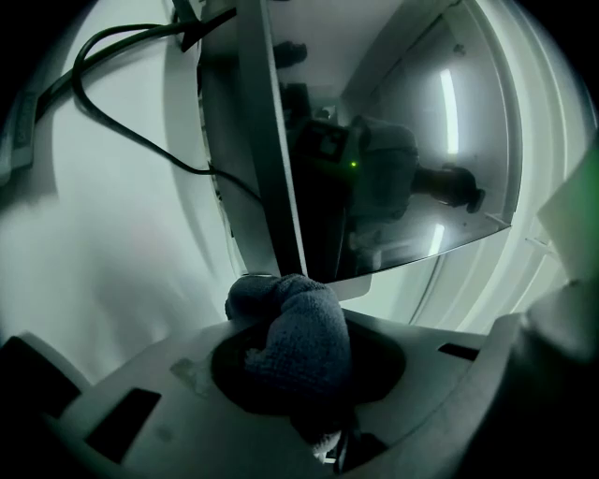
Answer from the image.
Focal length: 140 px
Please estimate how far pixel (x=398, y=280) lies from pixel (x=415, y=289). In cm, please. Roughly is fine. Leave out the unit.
25

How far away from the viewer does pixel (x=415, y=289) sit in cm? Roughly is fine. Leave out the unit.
78

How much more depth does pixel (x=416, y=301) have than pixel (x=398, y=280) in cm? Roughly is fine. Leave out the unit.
15

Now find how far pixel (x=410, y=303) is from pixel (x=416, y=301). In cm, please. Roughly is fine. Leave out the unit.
8

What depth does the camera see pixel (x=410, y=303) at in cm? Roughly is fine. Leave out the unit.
84

